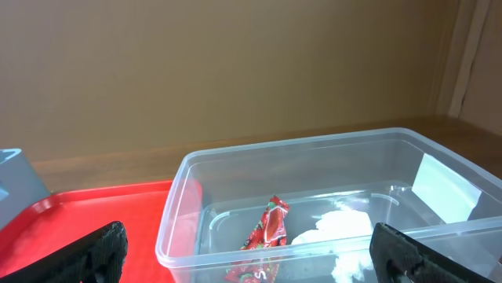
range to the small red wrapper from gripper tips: 0.237 m
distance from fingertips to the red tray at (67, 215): 0.439 m
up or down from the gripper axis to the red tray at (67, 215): down
